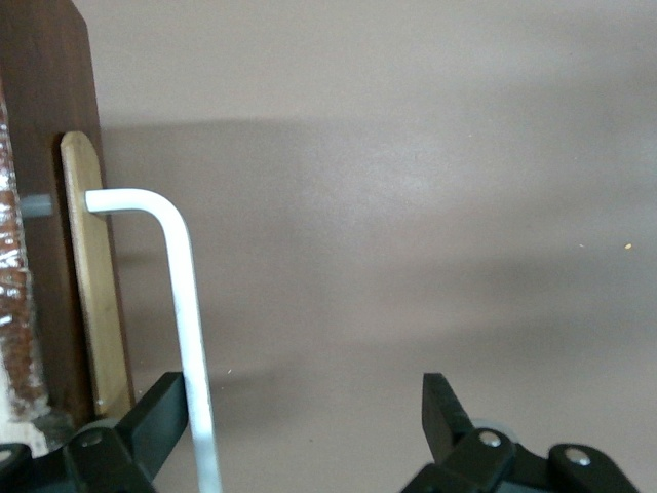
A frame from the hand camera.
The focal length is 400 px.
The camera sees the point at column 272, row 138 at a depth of 287 millimeters.
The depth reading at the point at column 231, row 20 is 282 millimeters.
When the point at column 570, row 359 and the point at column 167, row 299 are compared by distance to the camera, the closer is the point at column 167, row 299.
